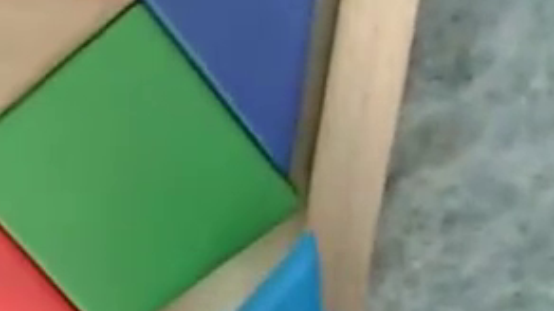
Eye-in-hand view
With the gripper at the image centre, which of its sides is more likely to bump the tray at <384, 44>, right or left?
right
If I flick the tray at <384, 44> sideways toward whichever left-or-right border of the image is closest, does it go left or right?
right
